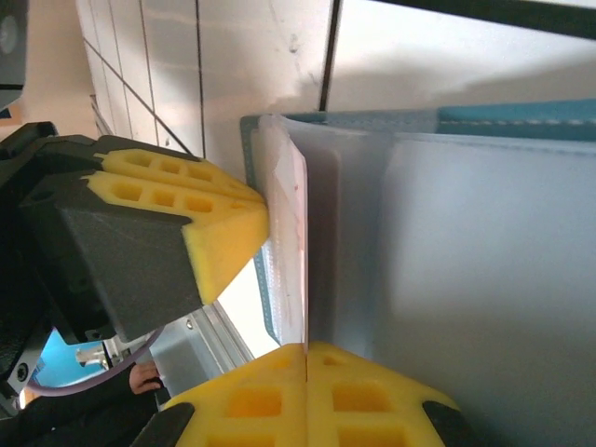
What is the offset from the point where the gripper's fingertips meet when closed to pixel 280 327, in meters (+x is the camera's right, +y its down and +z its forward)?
(-0.009, 0.009, 0.067)

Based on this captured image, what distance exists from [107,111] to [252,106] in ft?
1.352

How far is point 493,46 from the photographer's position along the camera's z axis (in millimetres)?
67

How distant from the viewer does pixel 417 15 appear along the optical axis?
0.255 ft

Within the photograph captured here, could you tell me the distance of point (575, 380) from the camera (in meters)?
0.066

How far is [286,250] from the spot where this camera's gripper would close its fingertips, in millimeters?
46

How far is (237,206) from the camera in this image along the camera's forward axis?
138 millimetres

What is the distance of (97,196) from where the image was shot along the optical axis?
11.2cm

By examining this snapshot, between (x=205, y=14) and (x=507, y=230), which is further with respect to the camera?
(x=205, y=14)

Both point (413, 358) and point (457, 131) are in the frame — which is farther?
point (413, 358)

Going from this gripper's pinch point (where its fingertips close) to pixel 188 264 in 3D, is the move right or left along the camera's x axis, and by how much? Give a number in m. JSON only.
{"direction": "left", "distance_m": 0.038}

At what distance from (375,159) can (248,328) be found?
0.528ft

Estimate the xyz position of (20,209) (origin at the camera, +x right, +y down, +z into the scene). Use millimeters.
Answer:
(-80, -5, 106)

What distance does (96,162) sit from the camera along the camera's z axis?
12.9cm

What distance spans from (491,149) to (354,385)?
0.052m

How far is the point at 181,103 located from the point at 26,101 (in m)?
0.471

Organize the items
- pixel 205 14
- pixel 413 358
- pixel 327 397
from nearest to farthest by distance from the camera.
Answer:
pixel 327 397
pixel 413 358
pixel 205 14

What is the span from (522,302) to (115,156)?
13.5 cm

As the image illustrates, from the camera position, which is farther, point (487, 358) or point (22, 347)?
point (22, 347)

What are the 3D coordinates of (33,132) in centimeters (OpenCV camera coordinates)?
(-11.0, -3.9, 15.1)

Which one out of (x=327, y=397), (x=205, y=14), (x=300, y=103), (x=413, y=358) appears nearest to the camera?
(x=327, y=397)

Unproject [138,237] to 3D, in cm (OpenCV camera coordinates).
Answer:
(-4.9, 0.3, 11.2)

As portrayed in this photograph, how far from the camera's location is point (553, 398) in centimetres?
7.0

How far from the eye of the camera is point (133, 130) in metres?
0.363

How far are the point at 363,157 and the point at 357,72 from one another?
23mm

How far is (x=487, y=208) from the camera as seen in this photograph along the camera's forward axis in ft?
0.239

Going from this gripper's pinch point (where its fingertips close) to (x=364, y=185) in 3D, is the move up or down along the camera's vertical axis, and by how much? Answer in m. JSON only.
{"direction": "up", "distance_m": 0.045}
